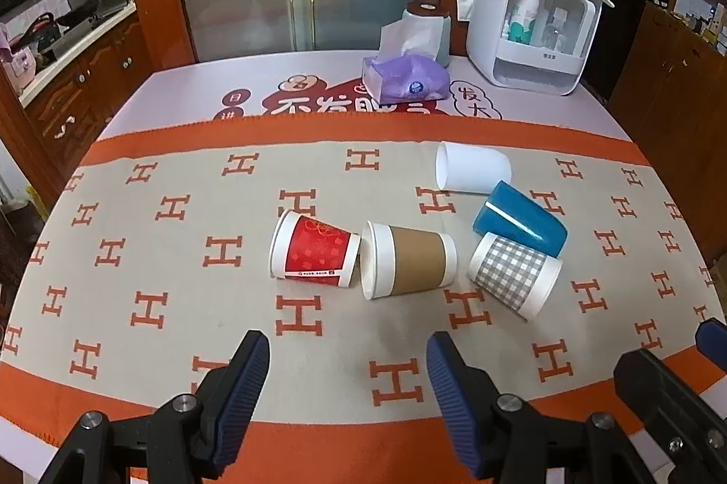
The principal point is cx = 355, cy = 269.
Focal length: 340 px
What is the position of the purple tissue pack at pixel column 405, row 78 expressed in the camera frame? Axes: x right, y up, z backward. Answer in centimetres. Answer: (9.6, 29.4, -52.9)
